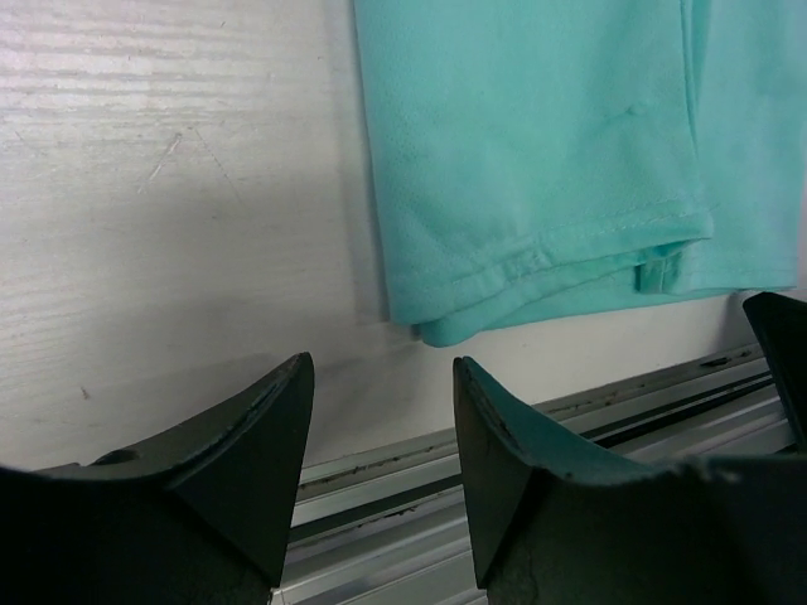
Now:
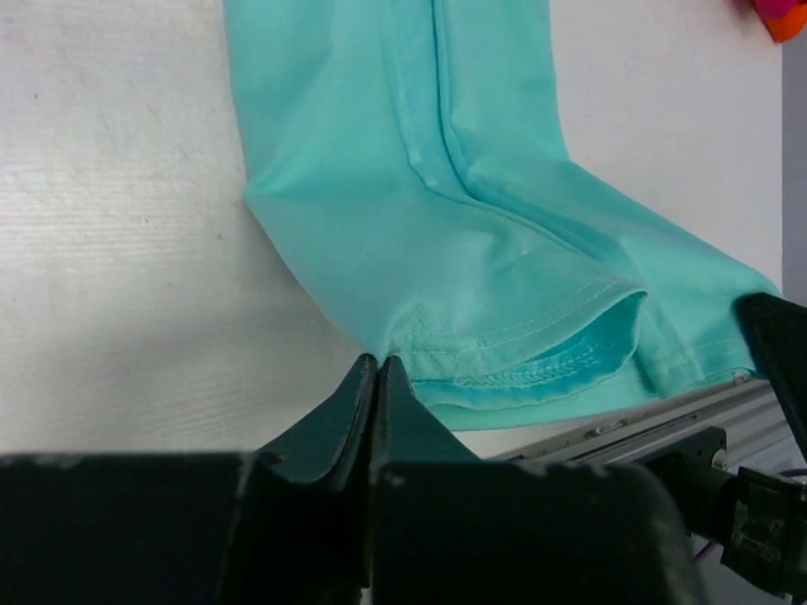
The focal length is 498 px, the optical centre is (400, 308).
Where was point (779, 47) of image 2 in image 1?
out of view
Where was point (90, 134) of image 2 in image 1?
out of view
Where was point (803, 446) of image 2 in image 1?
moved
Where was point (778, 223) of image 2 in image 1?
out of view
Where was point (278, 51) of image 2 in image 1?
out of view
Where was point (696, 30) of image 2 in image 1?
out of view
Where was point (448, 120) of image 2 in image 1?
out of view
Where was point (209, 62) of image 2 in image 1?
out of view
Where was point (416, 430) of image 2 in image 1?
on the gripper
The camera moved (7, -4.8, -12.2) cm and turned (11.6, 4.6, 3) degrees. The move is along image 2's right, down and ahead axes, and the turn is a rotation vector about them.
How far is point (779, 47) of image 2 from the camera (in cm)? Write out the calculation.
Same point in image 1: out of view, so can't triangulate
Estimated depth ≈ 54.2 cm
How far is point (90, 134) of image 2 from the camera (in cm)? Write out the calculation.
Same point in image 1: out of view, so can't triangulate
Estimated depth ≈ 23.9 cm
